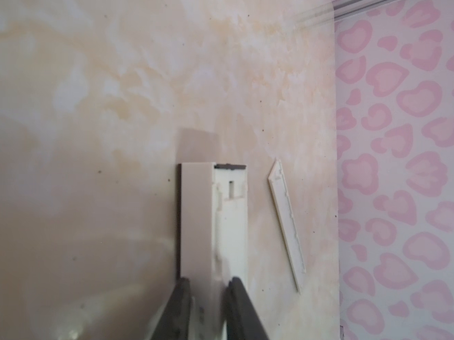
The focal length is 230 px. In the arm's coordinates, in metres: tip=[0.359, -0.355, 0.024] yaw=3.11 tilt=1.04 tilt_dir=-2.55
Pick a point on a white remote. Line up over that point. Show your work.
White remote: pixel (228, 221)
Spot straight below the gripper: (205, 292)
Error right in the picture ≈ 0.007 m
Error up in the picture ≈ 0.027 m
Picture right, in the arm's axes = (cos(yaw), sin(yaw)) = (cos(3.11), sin(3.11)) = (-1.000, 0.032)
Picture up, in the arm's axes = (-sin(yaw), cos(yaw)) = (-0.032, -1.000)
Move = error right × picture right + error up × picture up = 0.007 × (-1.000, 0.032) + 0.027 × (-0.032, -1.000) = (-0.008, -0.027) m
Target = tip + move = (0.359, -0.355) + (-0.008, -0.027) = (0.351, -0.382) m
Length of the move = √((-0.008)² + (-0.027)²) = 0.028 m
Lined up before the move (within 0.02 m)? 0.028 ≥ 0.02, so no
